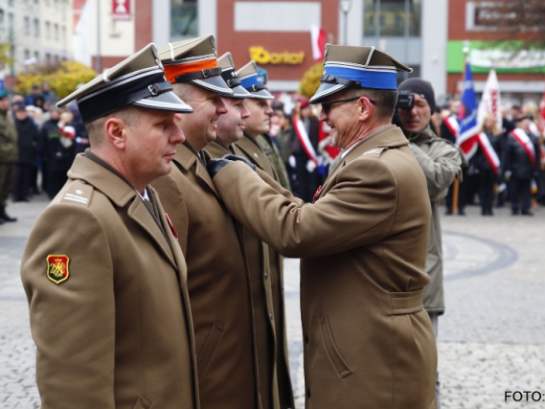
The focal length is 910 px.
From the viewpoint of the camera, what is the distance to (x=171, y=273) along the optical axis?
2.75m

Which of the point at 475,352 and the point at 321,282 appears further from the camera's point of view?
the point at 475,352

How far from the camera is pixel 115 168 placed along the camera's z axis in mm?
2714

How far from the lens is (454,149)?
583cm

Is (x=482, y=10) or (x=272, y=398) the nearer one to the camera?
(x=272, y=398)

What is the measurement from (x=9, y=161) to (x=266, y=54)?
1142 inches

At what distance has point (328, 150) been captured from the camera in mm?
18045

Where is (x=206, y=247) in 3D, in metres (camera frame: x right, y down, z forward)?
(-0.25, 0.16, 3.46)

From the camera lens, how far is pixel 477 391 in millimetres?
6314

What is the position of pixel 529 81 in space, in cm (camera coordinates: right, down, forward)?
(1204, -575, 4251)

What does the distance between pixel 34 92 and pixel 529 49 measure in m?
16.7

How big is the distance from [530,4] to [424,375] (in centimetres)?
2972

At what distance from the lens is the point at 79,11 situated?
2394 inches

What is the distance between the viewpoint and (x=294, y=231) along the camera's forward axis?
3316mm

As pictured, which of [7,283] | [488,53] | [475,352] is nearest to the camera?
[475,352]

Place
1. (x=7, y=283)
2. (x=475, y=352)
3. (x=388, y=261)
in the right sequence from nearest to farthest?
(x=388, y=261), (x=475, y=352), (x=7, y=283)

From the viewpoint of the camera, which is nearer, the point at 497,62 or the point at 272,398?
the point at 272,398

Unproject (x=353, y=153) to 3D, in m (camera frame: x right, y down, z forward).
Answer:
(0.32, -0.20, 3.58)

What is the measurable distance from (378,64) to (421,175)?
1.57 ft

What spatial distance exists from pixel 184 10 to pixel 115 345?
140 feet

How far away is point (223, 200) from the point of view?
3483 millimetres

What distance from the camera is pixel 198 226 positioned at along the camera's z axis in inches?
135

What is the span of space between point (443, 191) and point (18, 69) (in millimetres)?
66718
